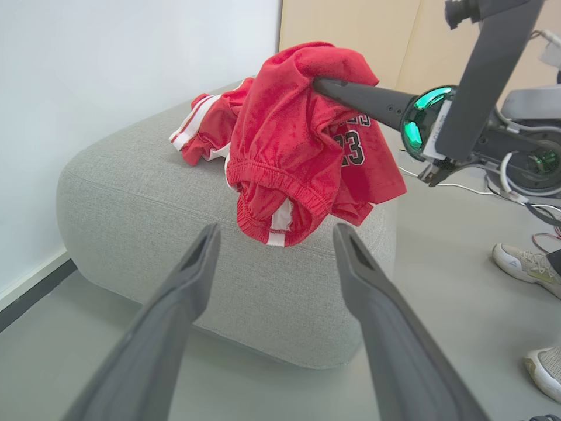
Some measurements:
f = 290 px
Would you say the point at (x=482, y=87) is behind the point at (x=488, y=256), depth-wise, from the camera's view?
No
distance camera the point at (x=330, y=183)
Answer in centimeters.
Approximately 25.7 cm
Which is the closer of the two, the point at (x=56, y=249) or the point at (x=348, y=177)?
The point at (x=348, y=177)
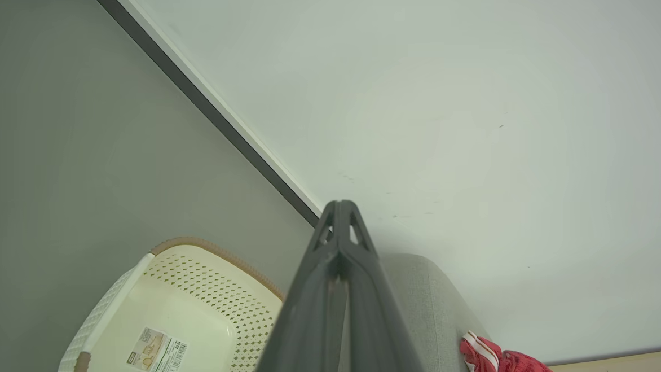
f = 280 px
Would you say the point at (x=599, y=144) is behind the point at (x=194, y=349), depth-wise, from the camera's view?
Yes
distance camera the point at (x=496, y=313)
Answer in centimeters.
Approximately 103.2 cm
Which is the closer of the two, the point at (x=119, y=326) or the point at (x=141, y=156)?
The point at (x=119, y=326)
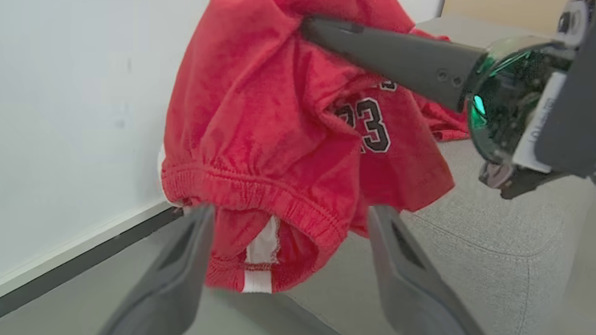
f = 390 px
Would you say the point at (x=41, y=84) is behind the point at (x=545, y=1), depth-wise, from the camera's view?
No
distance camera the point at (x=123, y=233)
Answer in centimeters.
Approximately 74.4 cm
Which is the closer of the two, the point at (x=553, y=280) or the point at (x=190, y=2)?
The point at (x=553, y=280)
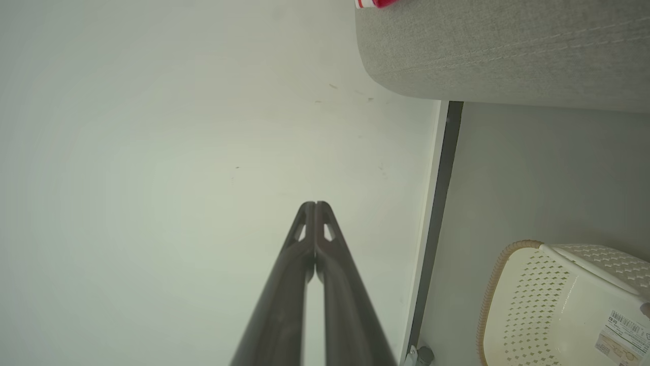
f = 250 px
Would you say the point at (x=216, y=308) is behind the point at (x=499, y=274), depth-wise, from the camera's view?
Yes
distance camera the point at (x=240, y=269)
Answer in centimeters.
Approximately 75.8 cm
